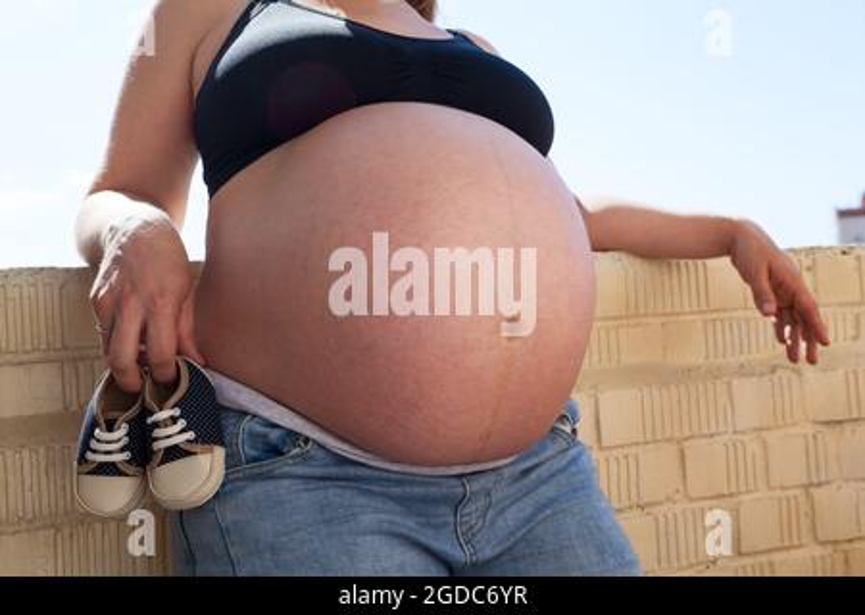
Actual length of the baby shoe located at column 183, row 437, please. In feet, please.
0.4
Could you tell me the width of the baby shoe located at column 183, row 437? In feet, please.
0.2
distance from the blue jeans located at column 398, row 514 to the baby shoe located at column 183, row 437? In feet, please.
0.6
